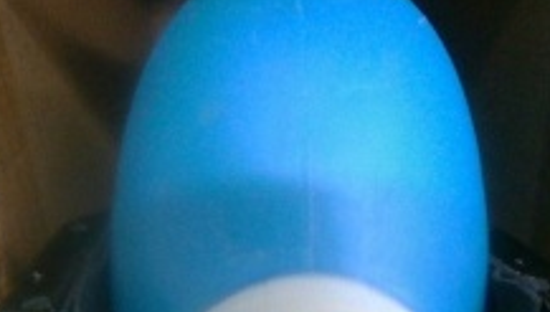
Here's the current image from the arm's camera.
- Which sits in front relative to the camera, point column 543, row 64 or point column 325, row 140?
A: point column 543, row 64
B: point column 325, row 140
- B
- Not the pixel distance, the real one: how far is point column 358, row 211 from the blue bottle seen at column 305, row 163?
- 0.9 centimeters
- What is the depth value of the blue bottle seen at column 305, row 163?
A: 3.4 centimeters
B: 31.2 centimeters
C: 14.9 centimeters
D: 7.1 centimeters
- D
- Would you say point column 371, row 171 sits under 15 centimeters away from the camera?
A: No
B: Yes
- B
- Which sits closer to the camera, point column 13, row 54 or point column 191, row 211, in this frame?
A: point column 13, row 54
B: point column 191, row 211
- B
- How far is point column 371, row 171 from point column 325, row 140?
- 0.7 centimeters
